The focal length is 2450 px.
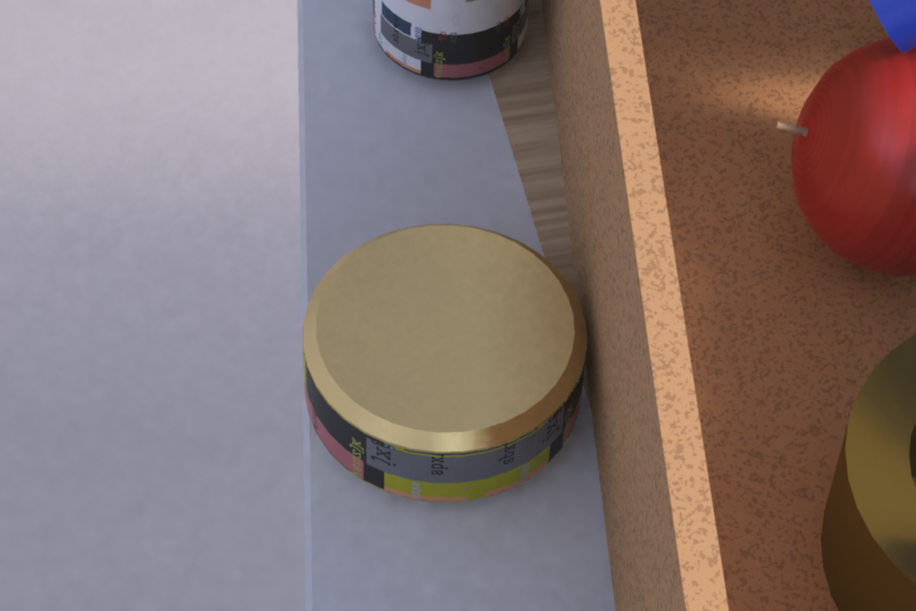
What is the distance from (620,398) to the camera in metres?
0.68

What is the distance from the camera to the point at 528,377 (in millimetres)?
718

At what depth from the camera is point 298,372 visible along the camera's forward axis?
59.36 inches

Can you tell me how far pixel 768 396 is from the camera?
0.76m

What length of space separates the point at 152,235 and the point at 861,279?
0.85 meters

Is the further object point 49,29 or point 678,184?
point 49,29

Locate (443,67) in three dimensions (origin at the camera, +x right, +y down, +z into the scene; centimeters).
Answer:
(-0.5, -8.0, 82.5)

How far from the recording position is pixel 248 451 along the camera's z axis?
1471mm

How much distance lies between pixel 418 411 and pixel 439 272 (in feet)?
0.17

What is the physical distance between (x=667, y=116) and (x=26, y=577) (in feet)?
2.32

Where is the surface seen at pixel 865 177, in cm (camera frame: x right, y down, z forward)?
(12.2, -3.9, 73.6)

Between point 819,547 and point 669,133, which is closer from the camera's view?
point 819,547

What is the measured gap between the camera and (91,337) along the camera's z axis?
1.52 meters

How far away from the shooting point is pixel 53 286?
1543mm

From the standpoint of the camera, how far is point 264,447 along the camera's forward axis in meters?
1.47

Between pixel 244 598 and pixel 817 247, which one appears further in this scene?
pixel 244 598

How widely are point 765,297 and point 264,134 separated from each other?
882 millimetres
